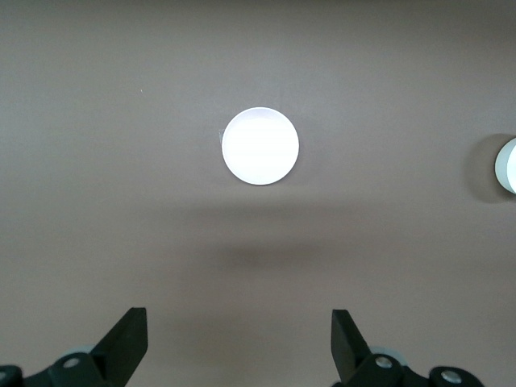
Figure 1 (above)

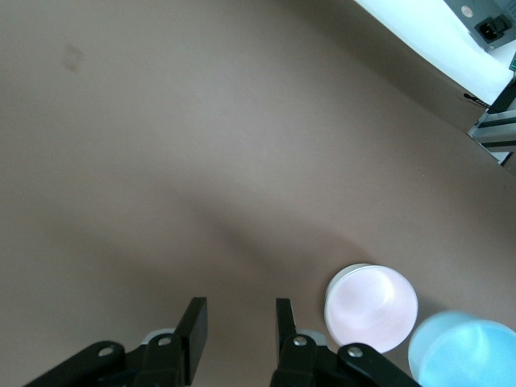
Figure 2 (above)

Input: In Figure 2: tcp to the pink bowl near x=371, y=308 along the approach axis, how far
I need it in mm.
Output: 260mm forward.
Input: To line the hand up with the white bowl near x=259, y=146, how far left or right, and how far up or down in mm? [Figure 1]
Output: Needs 9mm right and 115mm up to point at the white bowl near x=259, y=146.
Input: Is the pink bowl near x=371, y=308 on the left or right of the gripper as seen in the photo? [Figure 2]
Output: I'm going with right.
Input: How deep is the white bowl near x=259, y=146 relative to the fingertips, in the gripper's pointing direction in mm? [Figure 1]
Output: 374mm or so.
